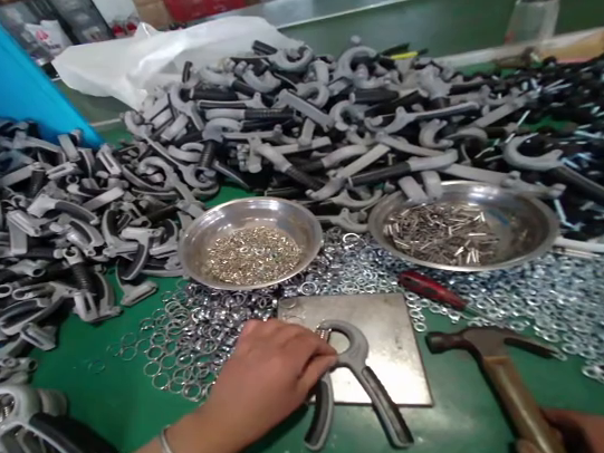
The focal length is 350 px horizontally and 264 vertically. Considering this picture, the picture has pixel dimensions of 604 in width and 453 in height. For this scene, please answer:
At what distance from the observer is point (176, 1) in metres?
2.63

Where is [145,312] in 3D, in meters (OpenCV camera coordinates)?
(-0.219, 0.162, 0.455)

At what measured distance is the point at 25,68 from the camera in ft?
1.71

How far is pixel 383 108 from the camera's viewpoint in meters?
0.59

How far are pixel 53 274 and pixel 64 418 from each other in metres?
0.26

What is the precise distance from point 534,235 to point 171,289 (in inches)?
17.87

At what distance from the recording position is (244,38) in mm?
885

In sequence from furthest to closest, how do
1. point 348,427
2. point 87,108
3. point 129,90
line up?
point 87,108
point 129,90
point 348,427

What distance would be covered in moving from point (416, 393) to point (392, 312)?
10.5 cm

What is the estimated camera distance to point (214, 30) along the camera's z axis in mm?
840

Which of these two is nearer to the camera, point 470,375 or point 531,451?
point 531,451

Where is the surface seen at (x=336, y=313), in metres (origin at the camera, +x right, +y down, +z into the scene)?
(0.038, 0.137, 0.408)

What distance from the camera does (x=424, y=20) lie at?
119.0 cm

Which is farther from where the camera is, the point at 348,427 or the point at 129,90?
the point at 129,90

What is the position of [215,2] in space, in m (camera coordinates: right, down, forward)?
(-0.680, -2.286, 2.692)

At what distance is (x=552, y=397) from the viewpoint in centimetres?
32.9

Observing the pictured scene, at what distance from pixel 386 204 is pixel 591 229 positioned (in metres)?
0.23

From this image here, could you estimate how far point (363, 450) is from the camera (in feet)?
1.04

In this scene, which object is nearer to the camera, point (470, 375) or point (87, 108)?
point (470, 375)

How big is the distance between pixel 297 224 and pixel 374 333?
0.643 ft

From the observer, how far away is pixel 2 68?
0.52 m

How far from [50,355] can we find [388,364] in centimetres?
43.2

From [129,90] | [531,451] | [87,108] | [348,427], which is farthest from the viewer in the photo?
[87,108]
